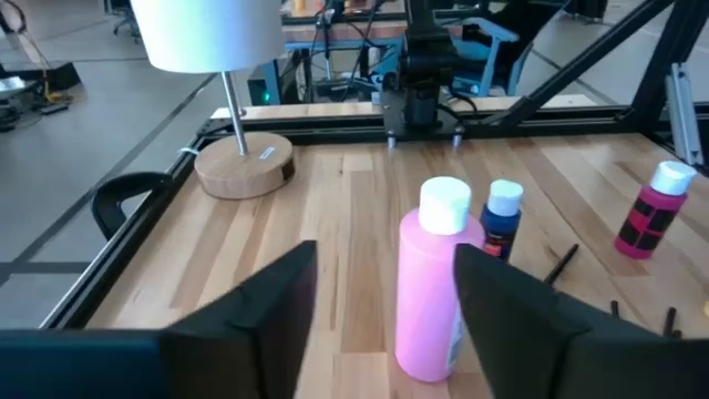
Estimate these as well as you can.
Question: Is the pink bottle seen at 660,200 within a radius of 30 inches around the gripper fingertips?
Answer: yes

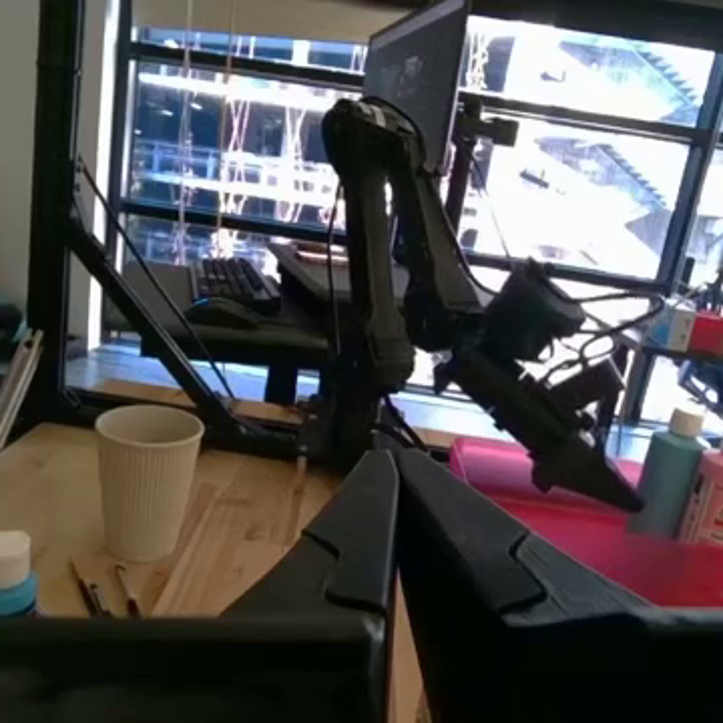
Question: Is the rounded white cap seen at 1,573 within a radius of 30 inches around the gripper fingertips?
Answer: yes

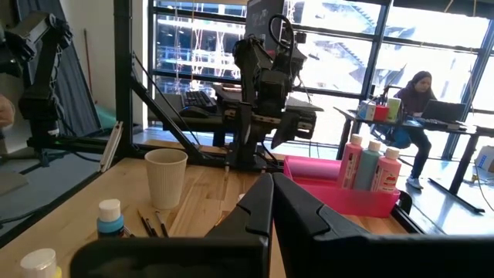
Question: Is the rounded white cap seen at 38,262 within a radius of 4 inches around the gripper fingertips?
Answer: no

